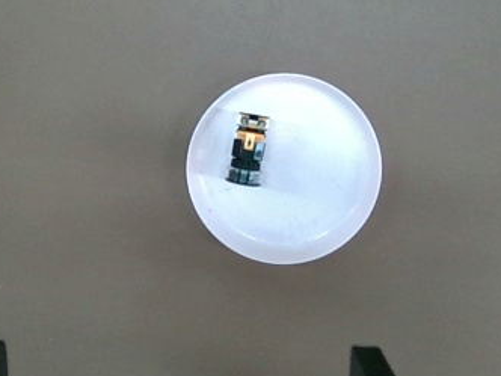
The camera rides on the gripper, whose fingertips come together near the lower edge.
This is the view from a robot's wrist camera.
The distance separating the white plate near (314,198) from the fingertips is 422 millimeters.
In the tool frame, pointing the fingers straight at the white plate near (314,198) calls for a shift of 105 millimeters to the right and 38 millimeters down.
